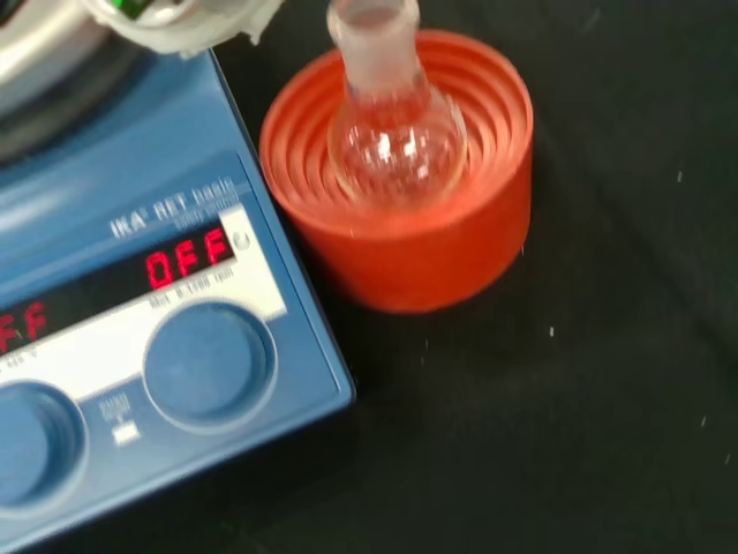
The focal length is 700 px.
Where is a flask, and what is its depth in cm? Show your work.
Location: (393, 127)
Opposite edges: (341, 106), (455, 104)
Apparent span = √((455 − 341)² + (106 − 104)²) = 114 px
True span ≈ 3.8 cm
Depth = focal length × true span ÷ apparent span = 700 × 3.8 ÷ 114 = 23.3 cm
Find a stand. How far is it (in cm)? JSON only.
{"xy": [403, 236], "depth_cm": 21.8}
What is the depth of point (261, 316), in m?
0.220
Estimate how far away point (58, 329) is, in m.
0.223
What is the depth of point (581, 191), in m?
0.271
